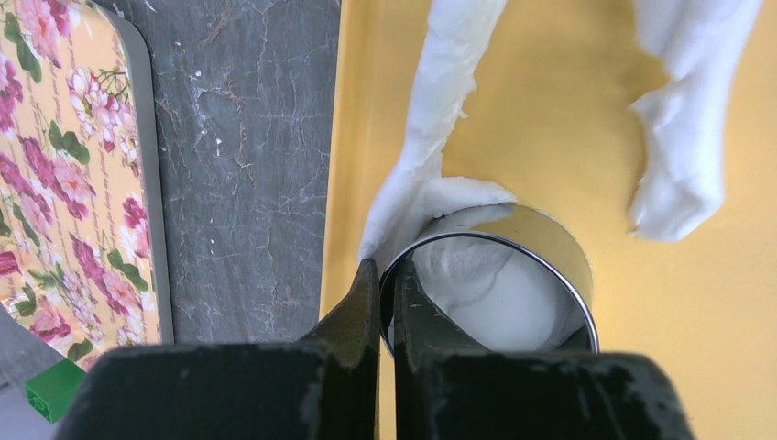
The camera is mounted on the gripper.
[request] Give the straight-line distance between the flowered board at <76, 270> and the tool tip. (Unit: inches) Reply in plain English.
[reply] 11.0 inches away.
[request] how far is the hand from the yellow board at <546, 139> at the finger tips
(Unit: inches) Reply in plain English.
[reply] roughly 2.8 inches
